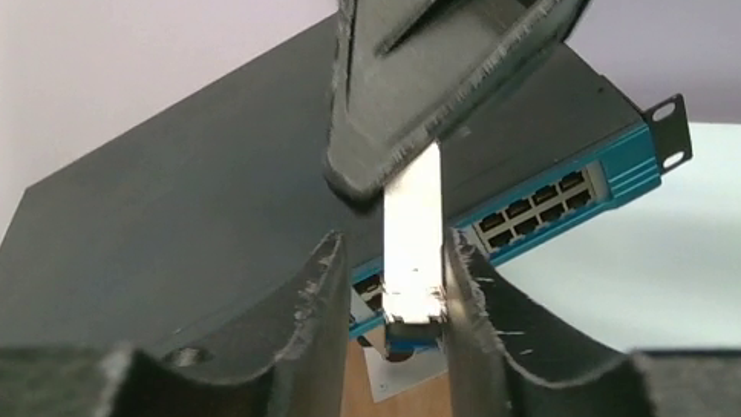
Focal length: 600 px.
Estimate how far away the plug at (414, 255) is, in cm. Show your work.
True size ≈ 4.3 cm
Edges: (414, 160), (414, 338)
Apparent size = 338 - 160 = 178 px
Distance from the camera = focal length × true size / apparent size = 600 × 4.3 / 178 = 14.5 cm
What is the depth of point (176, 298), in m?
0.324
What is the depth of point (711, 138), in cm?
65.7
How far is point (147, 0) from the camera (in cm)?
62.5
